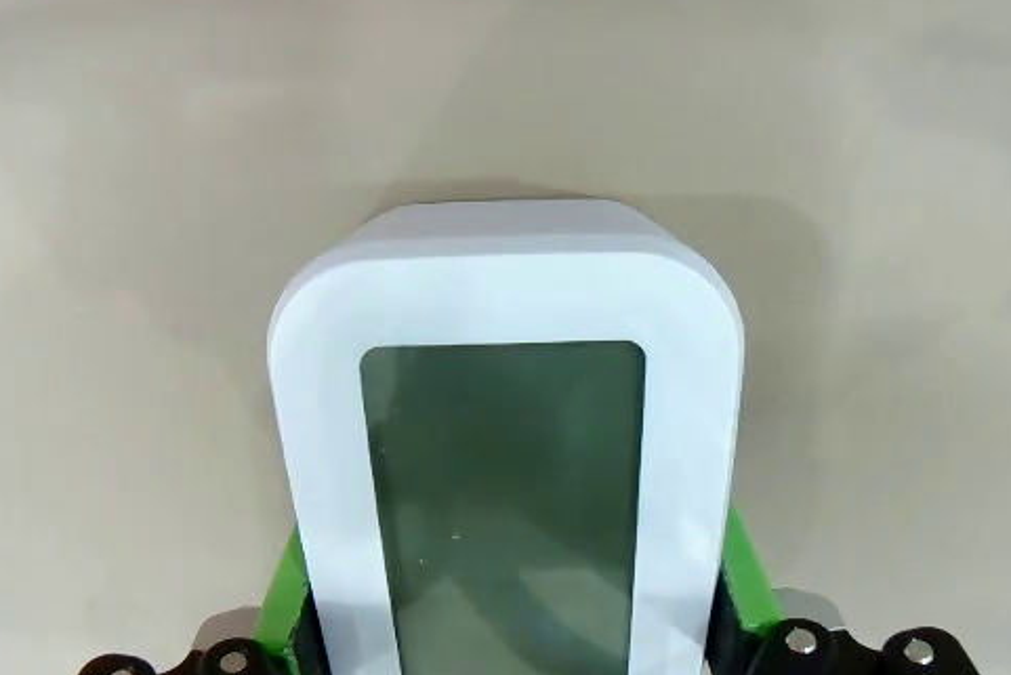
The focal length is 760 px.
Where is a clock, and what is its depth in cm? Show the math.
Location: (503, 493)
Endpoints: (294, 508), (727, 498)
Span in the image = √((727 − 294)² + (508 − 498)²) = 433 px
Physical span ≈ 6.7 cm
Distance from the camera = focal length × physical span / span in the image = 760 × 6.7 / 433 = 11.8 cm
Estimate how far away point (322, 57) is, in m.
0.136
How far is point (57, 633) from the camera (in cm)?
19.0
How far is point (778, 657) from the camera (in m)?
0.097
